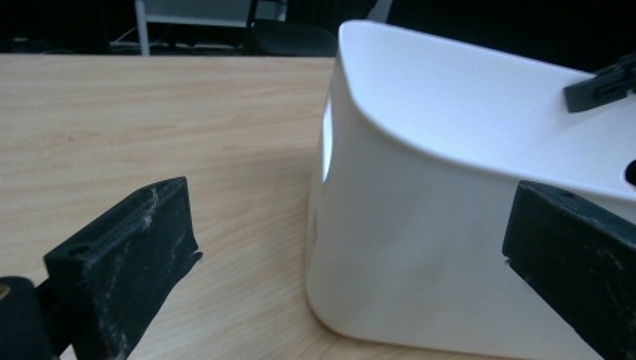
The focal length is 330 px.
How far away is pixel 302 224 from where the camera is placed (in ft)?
0.90

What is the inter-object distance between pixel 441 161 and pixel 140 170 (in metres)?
0.27

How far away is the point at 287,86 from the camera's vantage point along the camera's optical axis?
48.8 centimetres

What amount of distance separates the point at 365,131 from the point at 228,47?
234.5 centimetres

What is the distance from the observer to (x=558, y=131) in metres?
0.26

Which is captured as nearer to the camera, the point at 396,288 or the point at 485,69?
the point at 396,288

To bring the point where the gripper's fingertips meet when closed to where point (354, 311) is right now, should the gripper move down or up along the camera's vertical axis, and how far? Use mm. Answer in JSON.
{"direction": "down", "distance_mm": 65}

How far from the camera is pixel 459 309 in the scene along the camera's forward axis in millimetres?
169

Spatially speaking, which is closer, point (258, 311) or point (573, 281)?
point (573, 281)

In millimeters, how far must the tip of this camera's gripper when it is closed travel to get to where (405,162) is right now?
25

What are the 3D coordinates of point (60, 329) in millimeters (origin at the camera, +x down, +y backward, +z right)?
(26, -56, -45)

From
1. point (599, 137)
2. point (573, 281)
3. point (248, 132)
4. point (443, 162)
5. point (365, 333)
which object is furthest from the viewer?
point (248, 132)

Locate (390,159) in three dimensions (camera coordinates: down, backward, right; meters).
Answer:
(-0.007, -0.104, 0.023)

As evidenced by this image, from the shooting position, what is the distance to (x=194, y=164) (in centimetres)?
30.7

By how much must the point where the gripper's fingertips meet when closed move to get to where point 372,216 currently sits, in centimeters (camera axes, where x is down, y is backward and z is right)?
(0.7, -1.7, 1.2)

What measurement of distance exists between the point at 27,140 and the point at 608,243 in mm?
388

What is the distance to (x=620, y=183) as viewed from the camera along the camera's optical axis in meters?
0.26

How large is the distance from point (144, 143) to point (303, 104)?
21.3 centimetres

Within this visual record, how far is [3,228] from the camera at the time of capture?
21.6 cm

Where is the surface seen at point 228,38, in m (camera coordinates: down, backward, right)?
(-0.959, -2.185, -0.602)

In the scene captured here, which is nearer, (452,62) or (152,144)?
(452,62)

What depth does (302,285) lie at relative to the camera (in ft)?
0.75

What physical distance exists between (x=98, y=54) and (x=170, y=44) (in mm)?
599

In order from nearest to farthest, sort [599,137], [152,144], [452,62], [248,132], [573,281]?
[573,281] < [452,62] < [599,137] < [152,144] < [248,132]

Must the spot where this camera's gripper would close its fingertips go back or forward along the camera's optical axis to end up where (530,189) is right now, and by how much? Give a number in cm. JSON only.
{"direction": "back", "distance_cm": 3.1}

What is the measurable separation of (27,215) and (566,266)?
0.30m

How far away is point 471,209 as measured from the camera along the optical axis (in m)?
0.11
